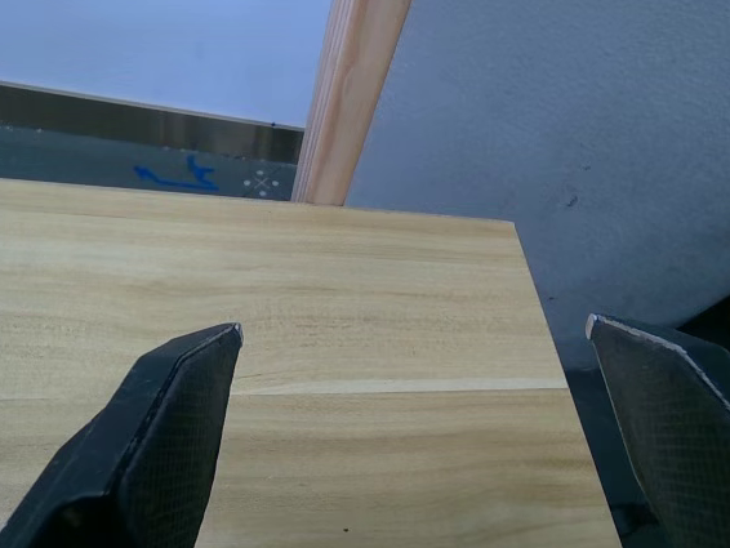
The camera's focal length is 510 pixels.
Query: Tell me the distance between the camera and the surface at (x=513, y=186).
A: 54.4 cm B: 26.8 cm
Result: A
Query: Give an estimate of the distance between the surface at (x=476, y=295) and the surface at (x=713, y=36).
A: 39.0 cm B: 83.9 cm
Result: A
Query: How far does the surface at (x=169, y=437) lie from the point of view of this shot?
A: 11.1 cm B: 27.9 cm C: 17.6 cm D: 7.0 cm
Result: D
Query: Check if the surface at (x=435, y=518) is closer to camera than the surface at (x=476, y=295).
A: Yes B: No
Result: A
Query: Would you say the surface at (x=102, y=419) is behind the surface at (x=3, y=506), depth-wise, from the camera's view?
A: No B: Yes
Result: A
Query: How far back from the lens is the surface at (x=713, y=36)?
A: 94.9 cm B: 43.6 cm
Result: B
